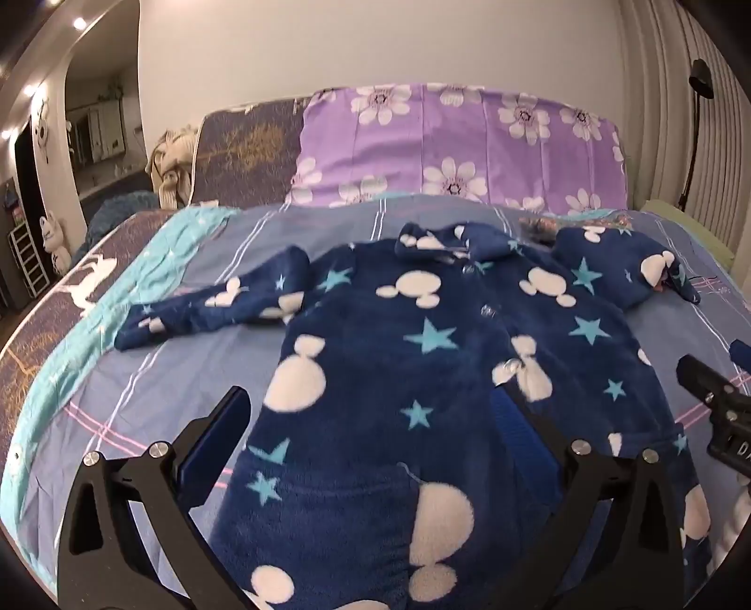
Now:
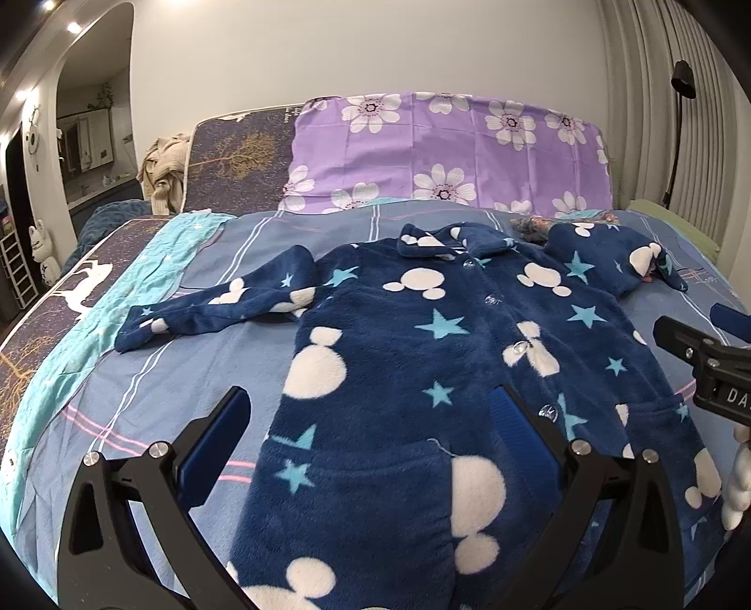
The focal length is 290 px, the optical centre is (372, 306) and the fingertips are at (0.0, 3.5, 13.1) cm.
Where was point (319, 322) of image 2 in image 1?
[304, 330]
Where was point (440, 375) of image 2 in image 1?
[421, 393]
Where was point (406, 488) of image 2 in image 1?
[369, 511]
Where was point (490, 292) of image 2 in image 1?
[486, 301]
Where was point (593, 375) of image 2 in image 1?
[588, 399]
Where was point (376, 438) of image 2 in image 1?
[347, 456]
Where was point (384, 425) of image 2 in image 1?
[357, 444]
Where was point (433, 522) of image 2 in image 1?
[391, 548]
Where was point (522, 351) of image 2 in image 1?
[513, 371]
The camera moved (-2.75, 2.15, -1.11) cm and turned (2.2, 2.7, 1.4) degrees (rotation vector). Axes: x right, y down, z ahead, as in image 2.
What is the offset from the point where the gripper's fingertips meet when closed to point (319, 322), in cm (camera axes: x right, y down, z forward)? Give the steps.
In image 1: (304, 330)
Lens distortion: small
Corrected for the turn = (304, 330) rotated by (-2.2, -2.7, -1.4) degrees = (290, 343)
Disparity in x = 290 - 319 = -29 px
Pixels from centre = 290 - 372 = -82 px
Depth = (focal length × move right - pixels from centre × move ahead) / disparity = (290 × (-2.75) - (-82) × (-1.11)) / (-29) = (-797.5 - 91.02) / (-29) = -888.52 / (-29) = 30.6 cm
Right of the camera = (x - centre x) × depth / focal length = (319 - 372) × 30.6 / 290 = -5.6 cm
Down from the camera = (y - centre y) × depth / focal length = (322 - 306) × 30.6 / 290 = 1.7 cm
From the fingertips = (right, down, depth) - fingertips = (-5.6, 1.7, 30.6) - (0.0, 3.5, 13.1) = (-5.6, -1.8, 17.5) cm
Between the fingers? no
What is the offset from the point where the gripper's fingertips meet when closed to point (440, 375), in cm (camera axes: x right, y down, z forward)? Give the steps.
In image 1: (421, 393)
Lens distortion: small
Corrected for the turn = (421, 393) rotated by (-2.2, -2.7, -1.4) degrees = (410, 404)
Disparity in x = 410 - 440 = -30 px
Pixels from centre = 410 - 372 = 38 px
Depth = (focal length × move right - pixels from centre × move ahead) / disparity = (290 × (-2.75) - 38 × (-1.11)) / (-30) = (-797.5 - (-42.18)) / (-30) = -755.32 / (-30) = 25.2 cm
Right of the camera ≈ 6.1 cm
Down from the camera ≈ 6.3 cm
From the fingertips = (right, down, depth) - fingertips = (6.1, 6.3, 25.2) - (0.0, 3.5, 13.1) = (6.1, 2.8, 12.1) cm
Between the fingers? no
